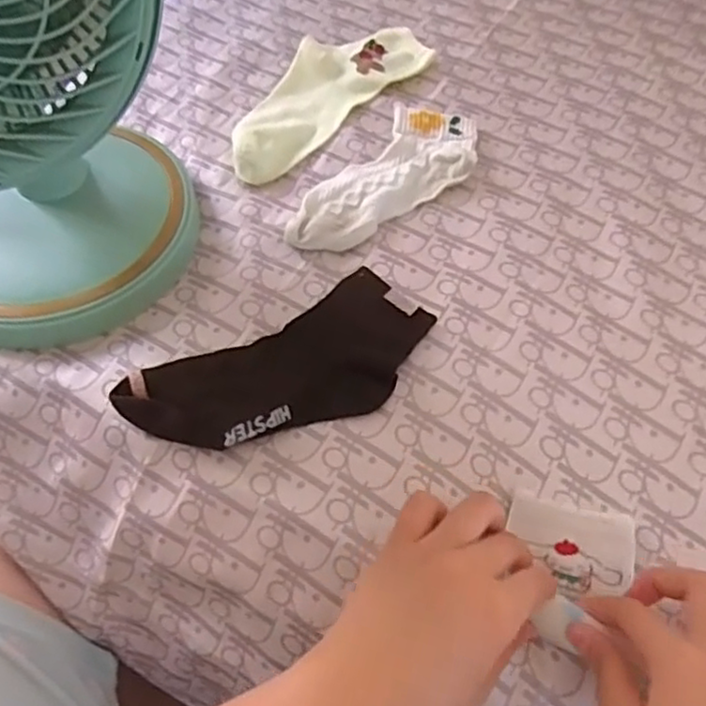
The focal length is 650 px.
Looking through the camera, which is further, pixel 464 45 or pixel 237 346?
pixel 464 45

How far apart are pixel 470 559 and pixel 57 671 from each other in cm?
29.0

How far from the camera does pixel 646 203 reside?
20.21 inches

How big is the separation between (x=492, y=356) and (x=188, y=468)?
8.52 inches

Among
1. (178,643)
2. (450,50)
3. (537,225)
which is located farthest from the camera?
(450,50)

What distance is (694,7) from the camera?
2.074ft

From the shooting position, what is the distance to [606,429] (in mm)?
424

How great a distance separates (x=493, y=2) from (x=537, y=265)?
32.2cm

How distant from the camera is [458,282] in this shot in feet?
1.580

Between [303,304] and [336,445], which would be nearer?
[336,445]

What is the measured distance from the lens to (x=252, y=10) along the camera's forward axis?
65.1cm

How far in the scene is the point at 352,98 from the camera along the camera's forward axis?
0.580 m

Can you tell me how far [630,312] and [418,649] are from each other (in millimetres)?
291

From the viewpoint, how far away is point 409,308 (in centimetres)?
46.0

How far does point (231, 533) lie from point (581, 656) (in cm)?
21.2

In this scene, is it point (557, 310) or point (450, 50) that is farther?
point (450, 50)

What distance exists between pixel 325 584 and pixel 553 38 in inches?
20.92

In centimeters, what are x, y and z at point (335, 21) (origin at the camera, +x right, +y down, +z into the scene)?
(-1.7, -32.6, 64.2)

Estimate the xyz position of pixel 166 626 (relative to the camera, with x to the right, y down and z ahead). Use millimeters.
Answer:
(-126, 185, 442)

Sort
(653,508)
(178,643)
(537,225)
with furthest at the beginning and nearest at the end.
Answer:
(537,225) → (178,643) → (653,508)

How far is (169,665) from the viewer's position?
457mm

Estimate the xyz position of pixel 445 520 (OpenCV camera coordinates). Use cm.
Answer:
(4.7, 8.5, 33.2)

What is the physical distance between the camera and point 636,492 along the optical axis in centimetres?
40.4
